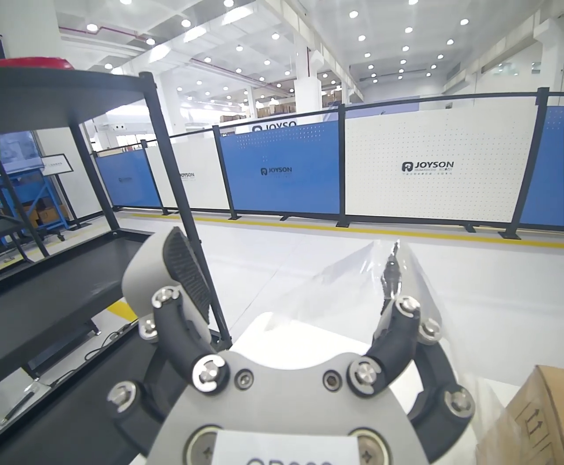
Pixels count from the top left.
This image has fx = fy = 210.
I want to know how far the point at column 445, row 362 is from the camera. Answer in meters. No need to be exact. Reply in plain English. The point at column 445, row 362 is at a depth of 0.08m.
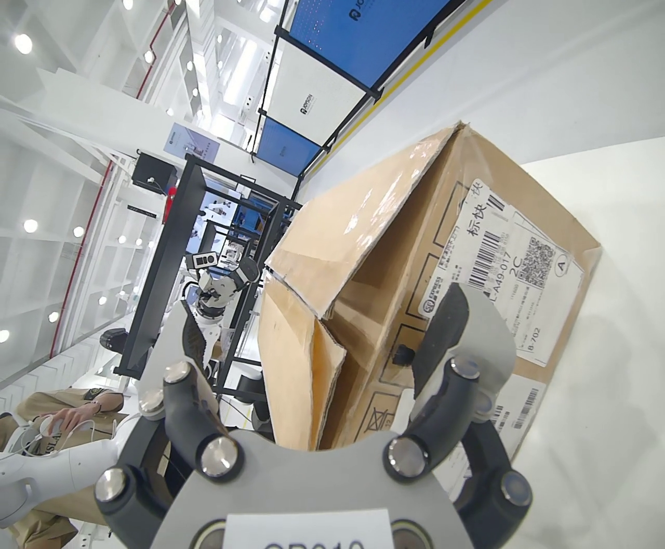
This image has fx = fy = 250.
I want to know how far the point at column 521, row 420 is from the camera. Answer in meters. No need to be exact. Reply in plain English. The point at column 521, row 420 is at a depth of 0.18m.
